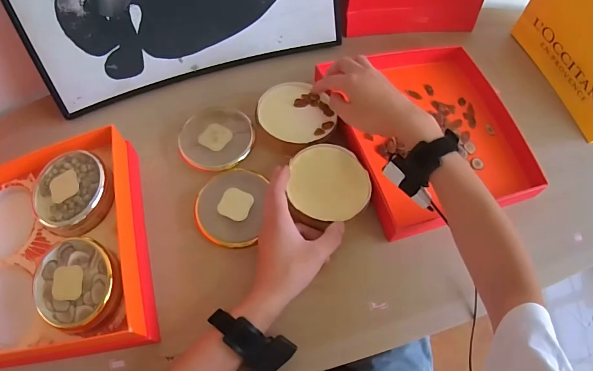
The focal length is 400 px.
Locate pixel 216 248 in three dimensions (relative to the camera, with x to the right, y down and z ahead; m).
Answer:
(-0.110, 0.086, 0.531)

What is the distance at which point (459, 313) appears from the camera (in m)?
0.487

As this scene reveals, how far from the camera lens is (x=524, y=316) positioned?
322mm

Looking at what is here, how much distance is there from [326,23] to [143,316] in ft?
1.756

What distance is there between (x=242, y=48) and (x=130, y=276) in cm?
40.8

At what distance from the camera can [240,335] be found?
40.1cm

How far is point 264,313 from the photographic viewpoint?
1.383ft

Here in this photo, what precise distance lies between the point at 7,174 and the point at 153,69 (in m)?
0.279

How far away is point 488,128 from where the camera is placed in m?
0.615

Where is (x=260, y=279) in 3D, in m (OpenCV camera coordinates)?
(-0.040, 0.106, 0.435)

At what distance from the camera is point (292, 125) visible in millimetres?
556

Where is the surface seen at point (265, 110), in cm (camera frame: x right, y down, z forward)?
(-4.2, -10.9, 56.6)

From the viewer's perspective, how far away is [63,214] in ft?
1.433

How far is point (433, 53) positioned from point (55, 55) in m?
0.607

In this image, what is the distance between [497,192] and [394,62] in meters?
0.262

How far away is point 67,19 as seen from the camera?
1.556ft

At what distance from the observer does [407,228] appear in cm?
49.0
